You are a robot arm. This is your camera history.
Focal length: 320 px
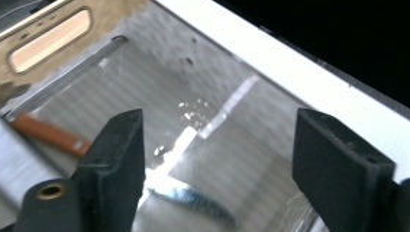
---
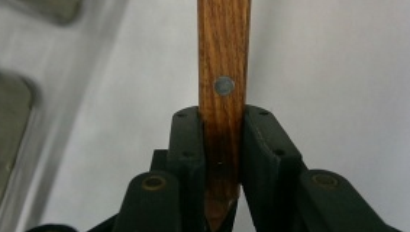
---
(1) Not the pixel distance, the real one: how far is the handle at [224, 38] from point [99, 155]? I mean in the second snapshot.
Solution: approx. 0.117 m
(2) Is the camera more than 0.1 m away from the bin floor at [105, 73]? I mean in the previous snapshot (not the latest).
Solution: yes
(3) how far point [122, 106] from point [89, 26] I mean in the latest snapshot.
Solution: approx. 0.047 m
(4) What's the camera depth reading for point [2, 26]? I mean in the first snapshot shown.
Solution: approx. 1.151 m
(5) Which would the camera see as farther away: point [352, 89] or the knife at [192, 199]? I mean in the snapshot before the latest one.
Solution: point [352, 89]
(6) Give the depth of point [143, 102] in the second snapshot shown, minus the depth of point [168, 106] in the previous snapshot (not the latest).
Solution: -0.135 m
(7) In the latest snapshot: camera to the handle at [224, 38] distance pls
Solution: approx. 0.077 m
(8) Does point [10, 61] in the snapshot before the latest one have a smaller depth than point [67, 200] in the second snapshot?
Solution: no
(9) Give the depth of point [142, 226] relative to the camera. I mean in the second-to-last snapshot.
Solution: approx. 0.247 m
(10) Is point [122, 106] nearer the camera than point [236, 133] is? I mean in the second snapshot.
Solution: no
